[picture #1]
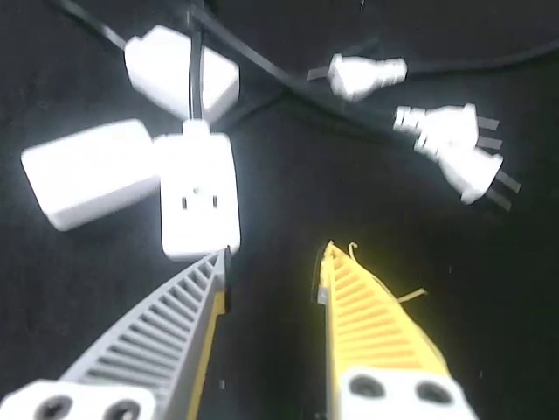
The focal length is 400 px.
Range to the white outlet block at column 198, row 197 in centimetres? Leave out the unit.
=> 15.3
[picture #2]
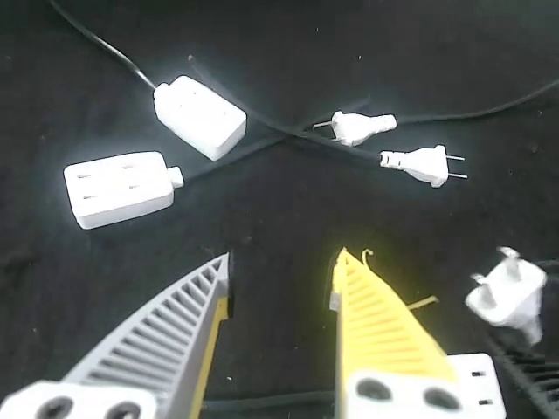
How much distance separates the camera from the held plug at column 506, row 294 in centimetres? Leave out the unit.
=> 13.7
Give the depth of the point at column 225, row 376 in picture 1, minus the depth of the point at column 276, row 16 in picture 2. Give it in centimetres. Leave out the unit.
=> -13.7
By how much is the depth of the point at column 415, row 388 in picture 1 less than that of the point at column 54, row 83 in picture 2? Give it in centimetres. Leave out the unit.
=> 17.0
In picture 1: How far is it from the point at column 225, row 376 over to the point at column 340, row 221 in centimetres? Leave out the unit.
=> 8.0
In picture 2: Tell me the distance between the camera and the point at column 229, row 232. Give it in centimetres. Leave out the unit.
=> 21.6
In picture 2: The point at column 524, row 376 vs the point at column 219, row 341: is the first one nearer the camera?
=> yes
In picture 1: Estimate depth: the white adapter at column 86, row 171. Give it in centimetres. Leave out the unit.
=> 15.7
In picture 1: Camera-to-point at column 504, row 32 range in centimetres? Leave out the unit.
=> 24.1
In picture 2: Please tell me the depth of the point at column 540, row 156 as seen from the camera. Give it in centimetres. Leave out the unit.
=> 25.8
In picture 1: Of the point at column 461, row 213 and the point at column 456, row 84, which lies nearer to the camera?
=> point at column 461, row 213
